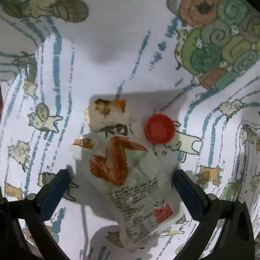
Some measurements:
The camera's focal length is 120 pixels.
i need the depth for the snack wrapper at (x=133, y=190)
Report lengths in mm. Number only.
98
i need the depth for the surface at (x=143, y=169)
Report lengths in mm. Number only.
104
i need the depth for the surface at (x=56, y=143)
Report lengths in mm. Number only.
113
